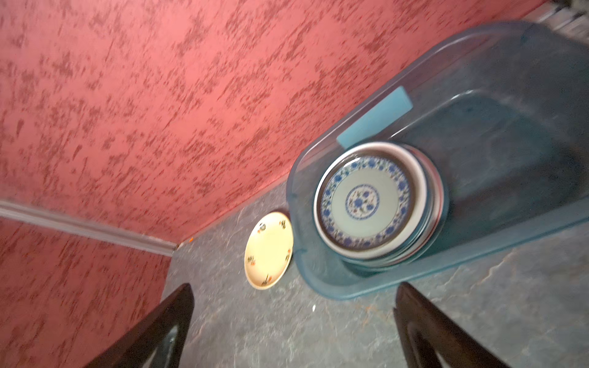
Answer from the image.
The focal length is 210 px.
Please tell me the depth of pixel (317,23) as seen from the camera. 315 millimeters
Give me the depth of pixel (67,338). 578 millimeters
Along the viewing direction, how far away is pixel (449,266)? 187 millimeters
how far is pixel (449,266) from pixel (71,288) in real life 952 millimeters
Pixel (71,288) is further than pixel (516,120) by how much? 361 millimeters
Taking depth into account, what's the distance between pixel (516,120) and pixel (244,310)? 545 millimeters
What is the distance between the camera and pixel (244,310)? 444 millimeters
